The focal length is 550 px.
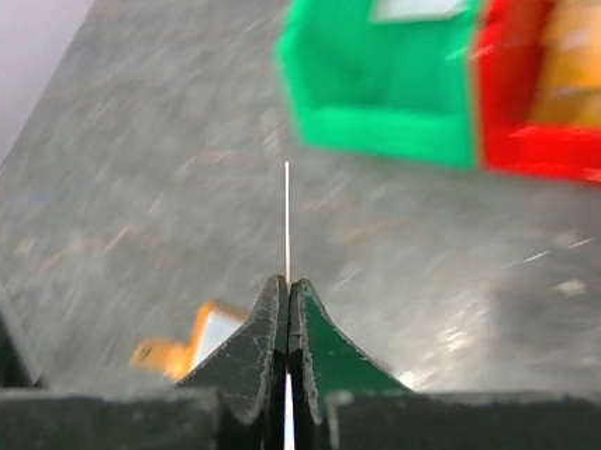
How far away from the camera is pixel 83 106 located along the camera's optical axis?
1.963 feet

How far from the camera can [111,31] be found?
60.2 centimetres

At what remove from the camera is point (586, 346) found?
0.269 meters

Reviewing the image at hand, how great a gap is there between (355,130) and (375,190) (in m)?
0.047

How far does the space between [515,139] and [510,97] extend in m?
0.022

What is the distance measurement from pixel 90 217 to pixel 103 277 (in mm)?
71

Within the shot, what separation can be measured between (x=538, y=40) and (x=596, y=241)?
10.9 cm

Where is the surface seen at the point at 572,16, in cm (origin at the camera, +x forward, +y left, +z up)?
(28.9, -14.3, 11.0)

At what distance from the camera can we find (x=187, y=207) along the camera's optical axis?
0.461 m

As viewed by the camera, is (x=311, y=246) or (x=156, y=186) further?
(x=156, y=186)

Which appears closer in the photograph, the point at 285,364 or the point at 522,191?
the point at 285,364

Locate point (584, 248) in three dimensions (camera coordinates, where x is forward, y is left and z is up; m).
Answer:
(0.279, -0.144, -0.012)

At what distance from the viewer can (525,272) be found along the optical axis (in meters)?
0.293

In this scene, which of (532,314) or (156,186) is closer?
(532,314)

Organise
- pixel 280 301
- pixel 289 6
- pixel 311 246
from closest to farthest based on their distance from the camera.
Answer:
pixel 280 301, pixel 311 246, pixel 289 6

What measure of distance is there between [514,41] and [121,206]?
1.227 feet

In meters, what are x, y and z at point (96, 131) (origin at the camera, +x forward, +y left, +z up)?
(0.570, 0.213, 0.097)

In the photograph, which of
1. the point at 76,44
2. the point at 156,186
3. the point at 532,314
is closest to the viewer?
the point at 532,314

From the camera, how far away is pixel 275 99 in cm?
43.1

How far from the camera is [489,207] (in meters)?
0.313

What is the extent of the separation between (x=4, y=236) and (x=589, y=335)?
607 millimetres

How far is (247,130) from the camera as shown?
44.1cm

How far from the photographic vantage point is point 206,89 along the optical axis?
1.587ft
